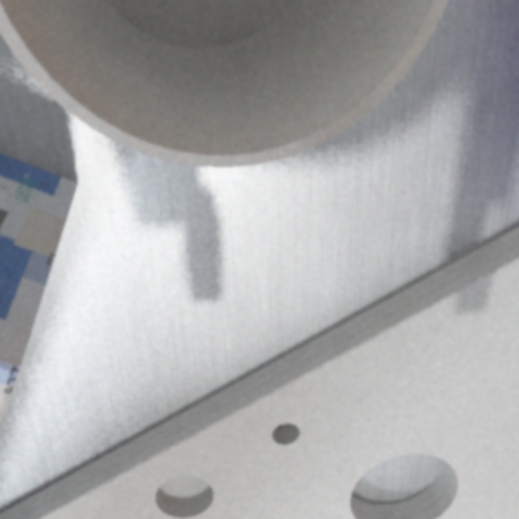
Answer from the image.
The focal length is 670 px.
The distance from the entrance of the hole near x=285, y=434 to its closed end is 0.8 cm.
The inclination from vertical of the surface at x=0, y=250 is 0 degrees.
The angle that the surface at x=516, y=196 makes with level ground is 0 degrees.
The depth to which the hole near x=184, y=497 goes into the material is 0.8 cm.
